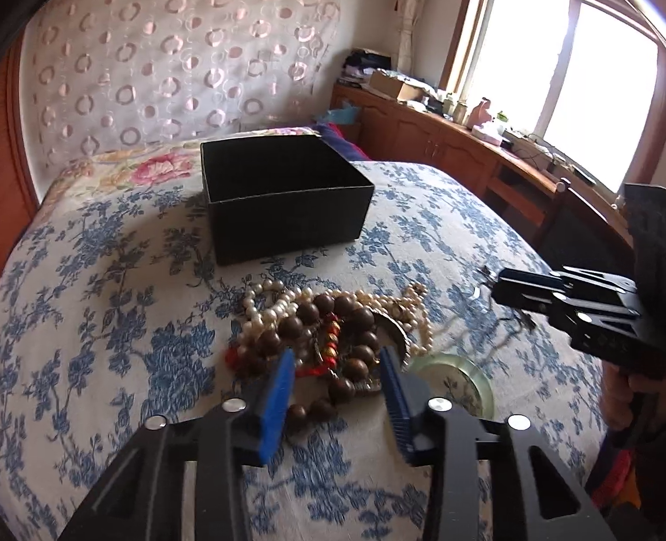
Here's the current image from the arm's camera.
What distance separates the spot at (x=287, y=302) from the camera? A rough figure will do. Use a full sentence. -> The distance between the lens and the spot at (x=287, y=302) is 16 cm.
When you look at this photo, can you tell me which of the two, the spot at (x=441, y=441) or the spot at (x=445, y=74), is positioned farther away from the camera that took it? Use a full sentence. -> Comparing the spot at (x=441, y=441) with the spot at (x=445, y=74), the object at greater depth is the spot at (x=445, y=74).
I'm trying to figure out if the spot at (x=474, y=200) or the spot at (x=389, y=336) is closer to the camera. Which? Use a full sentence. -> Depth-wise, of the spot at (x=474, y=200) and the spot at (x=389, y=336), the nearer is the spot at (x=389, y=336).
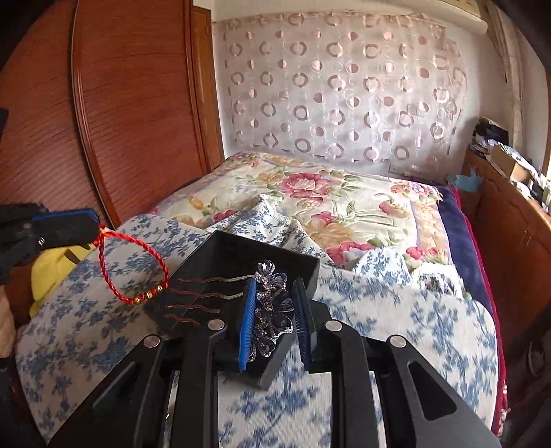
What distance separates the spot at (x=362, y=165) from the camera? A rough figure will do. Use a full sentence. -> The distance between the lens and the spot at (x=362, y=165) is 180 cm.
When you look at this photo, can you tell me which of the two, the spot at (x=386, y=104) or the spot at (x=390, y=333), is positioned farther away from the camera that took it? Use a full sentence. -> Comparing the spot at (x=386, y=104) with the spot at (x=390, y=333), the object at greater depth is the spot at (x=386, y=104).
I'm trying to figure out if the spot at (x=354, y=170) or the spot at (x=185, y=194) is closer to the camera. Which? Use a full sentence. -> Depth-wise, of the spot at (x=354, y=170) and the spot at (x=185, y=194), the nearer is the spot at (x=185, y=194).
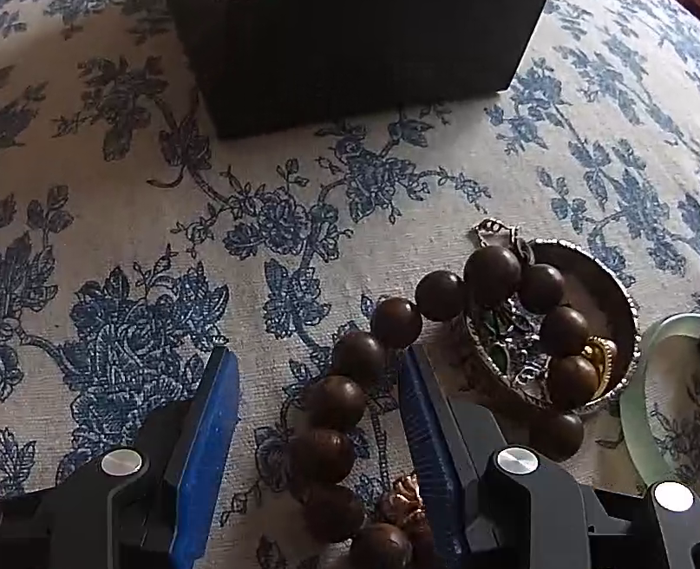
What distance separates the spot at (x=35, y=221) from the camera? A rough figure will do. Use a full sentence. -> The distance between the lens and the spot at (x=35, y=221) is 15 cm.
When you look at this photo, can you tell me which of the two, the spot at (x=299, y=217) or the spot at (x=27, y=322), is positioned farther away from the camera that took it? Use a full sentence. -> Comparing the spot at (x=299, y=217) with the spot at (x=27, y=322), the object at greater depth is the spot at (x=299, y=217).
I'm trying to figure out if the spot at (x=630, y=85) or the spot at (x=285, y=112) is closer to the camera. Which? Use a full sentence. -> Depth-wise, of the spot at (x=630, y=85) and the spot at (x=285, y=112), the nearer is the spot at (x=285, y=112).
